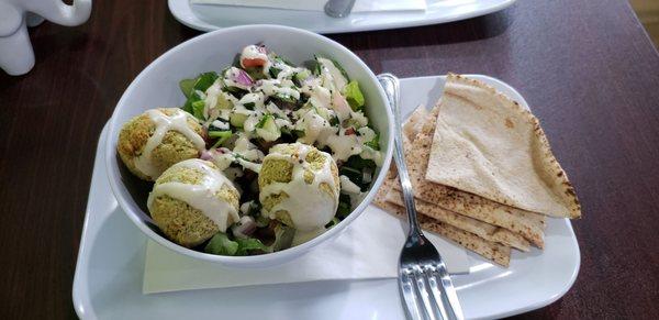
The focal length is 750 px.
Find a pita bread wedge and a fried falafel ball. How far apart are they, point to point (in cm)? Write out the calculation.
Pita bread wedge: pixel (496, 152), depth ≈ 51.0 cm
Fried falafel ball: pixel (193, 202), depth ≈ 39.9 cm
Gap in the image plane ≈ 18.7 cm
Depth gap = 51.0 − 39.9 = 11.1 cm
Total distance = √(gap in the image plane² + depth gap²) = √(18.7² + 11.1²) = 21.7 cm
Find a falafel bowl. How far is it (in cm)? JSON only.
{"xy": [254, 155], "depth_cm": 44.5}
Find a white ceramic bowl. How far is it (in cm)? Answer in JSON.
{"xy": [218, 58], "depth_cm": 49.9}
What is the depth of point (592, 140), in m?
0.563
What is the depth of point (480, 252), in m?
0.465
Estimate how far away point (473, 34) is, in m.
0.625
